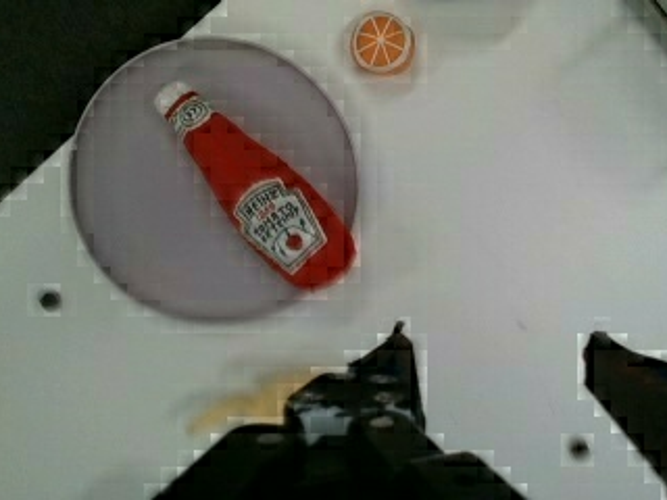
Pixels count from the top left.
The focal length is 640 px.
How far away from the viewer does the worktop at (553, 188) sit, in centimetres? 56.6 cm.
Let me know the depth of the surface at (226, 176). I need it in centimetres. 52.2 cm.
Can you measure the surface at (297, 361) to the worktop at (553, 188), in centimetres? 27.7 cm.
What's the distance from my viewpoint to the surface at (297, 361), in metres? 0.573 m.
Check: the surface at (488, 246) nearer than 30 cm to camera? No.
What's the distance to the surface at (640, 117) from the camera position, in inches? 22.3 in.
